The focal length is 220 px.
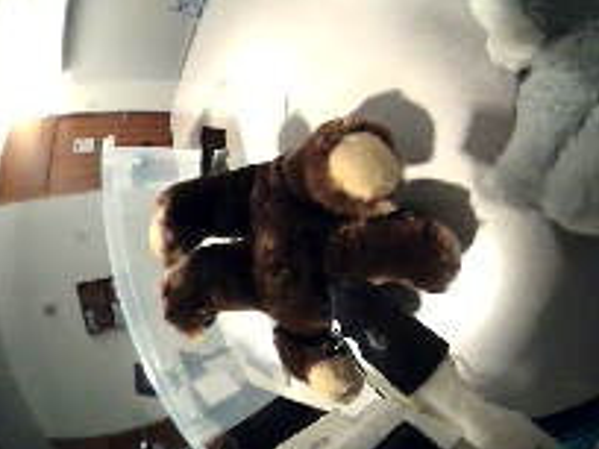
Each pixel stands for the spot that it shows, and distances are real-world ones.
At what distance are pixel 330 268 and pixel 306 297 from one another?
0.070 ft

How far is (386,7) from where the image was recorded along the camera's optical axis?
0.108m

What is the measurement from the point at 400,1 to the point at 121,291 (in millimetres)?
366

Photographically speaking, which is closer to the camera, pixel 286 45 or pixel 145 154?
pixel 286 45

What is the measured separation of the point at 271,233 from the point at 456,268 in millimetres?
103

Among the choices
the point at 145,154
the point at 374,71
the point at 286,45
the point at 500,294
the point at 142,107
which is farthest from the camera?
the point at 142,107

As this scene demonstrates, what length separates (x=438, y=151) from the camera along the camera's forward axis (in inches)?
4.56

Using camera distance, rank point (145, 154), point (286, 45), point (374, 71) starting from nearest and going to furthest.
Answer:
point (374, 71) < point (286, 45) < point (145, 154)

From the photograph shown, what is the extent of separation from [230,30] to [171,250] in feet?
1.201

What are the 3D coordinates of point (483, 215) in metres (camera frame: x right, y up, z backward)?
(0.106, 0.002, -0.104)

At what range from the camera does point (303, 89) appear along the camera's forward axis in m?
0.188

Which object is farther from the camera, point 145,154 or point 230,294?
point 145,154

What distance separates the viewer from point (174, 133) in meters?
0.617

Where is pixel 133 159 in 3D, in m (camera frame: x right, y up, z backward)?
(-0.211, 0.075, -0.234)

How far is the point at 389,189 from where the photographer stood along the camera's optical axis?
91 millimetres

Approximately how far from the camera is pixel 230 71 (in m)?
0.291

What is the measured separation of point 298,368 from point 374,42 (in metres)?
0.235

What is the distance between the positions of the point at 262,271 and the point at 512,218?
14.8 cm

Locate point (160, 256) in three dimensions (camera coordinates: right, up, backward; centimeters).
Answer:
(-9.9, -2.5, -14.5)

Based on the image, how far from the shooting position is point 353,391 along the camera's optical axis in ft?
0.366

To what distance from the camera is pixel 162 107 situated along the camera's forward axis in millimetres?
3011

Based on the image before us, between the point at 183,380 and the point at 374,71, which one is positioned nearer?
the point at 374,71

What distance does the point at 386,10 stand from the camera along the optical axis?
0.109 m
